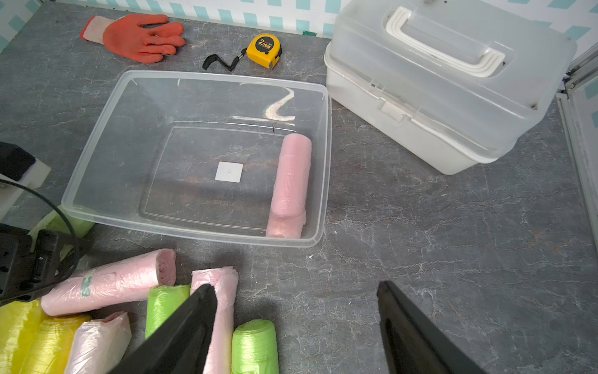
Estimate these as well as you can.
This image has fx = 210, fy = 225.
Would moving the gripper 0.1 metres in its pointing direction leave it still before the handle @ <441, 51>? yes
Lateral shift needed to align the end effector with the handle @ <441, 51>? right by 0.174 metres
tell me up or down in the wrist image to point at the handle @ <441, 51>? up
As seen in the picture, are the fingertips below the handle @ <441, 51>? yes
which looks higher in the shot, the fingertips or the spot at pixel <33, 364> the fingertips
